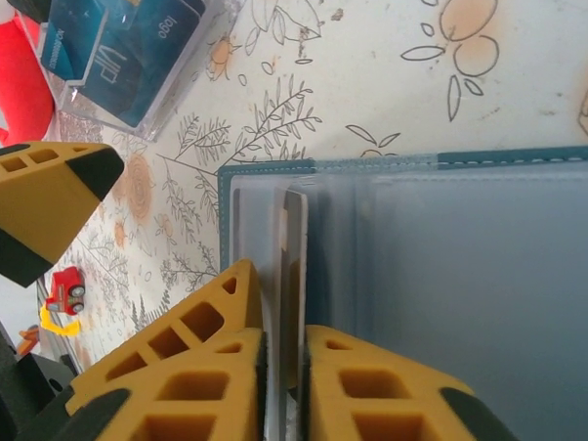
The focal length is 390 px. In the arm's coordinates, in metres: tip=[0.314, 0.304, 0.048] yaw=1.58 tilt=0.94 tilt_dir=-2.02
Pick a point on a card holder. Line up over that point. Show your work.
Card holder: pixel (456, 265)
Spot straight below the gripper: (358, 318)
Gap right in the image ≈ 0.027 m
Gap up in the image ≈ 0.021 m
Image right, in the arm's axes = (cos(yaw), sin(yaw)) = (cos(1.58), sin(1.58)) = (-0.009, 1.000)
Image up, in the arm's axes = (-sin(yaw), cos(yaw)) = (-1.000, -0.009)
Move = gap right × image right + gap up × image up = 0.027 × (-0.009, 1.000) + 0.021 × (-1.000, -0.009) = (-0.021, 0.027) m
Target = tip + move = (0.314, 0.304) + (-0.021, 0.027) = (0.293, 0.331) m
Length of the move = √((-0.021)² + 0.027²) = 0.034 m
Already lined up (within 0.02 m)? 0.034 ≥ 0.02, so no
